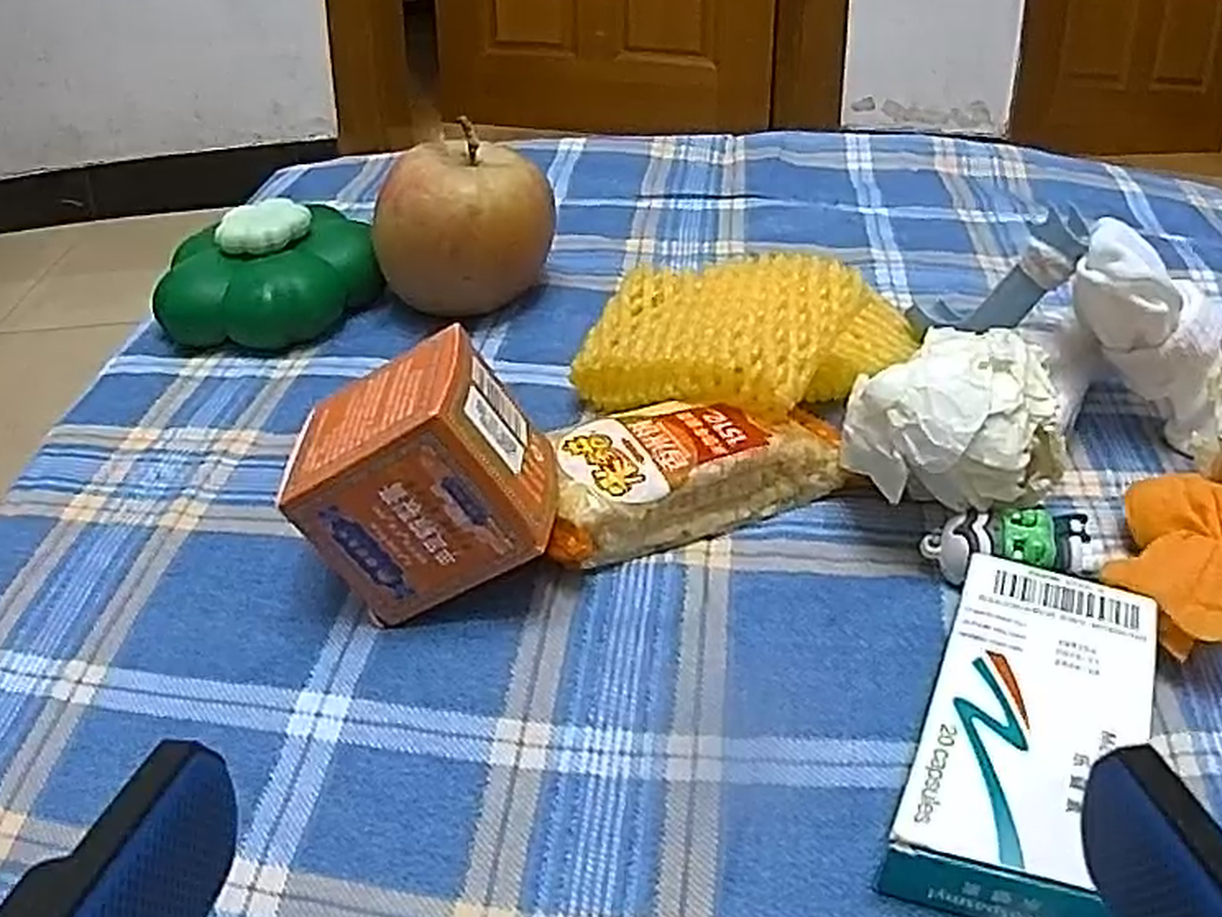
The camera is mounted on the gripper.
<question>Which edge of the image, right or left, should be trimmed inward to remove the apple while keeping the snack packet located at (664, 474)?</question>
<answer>Left</answer>
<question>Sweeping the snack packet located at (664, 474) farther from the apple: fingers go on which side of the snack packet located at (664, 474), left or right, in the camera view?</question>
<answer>Left</answer>
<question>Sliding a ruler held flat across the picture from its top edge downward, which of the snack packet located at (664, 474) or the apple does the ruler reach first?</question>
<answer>The apple</answer>
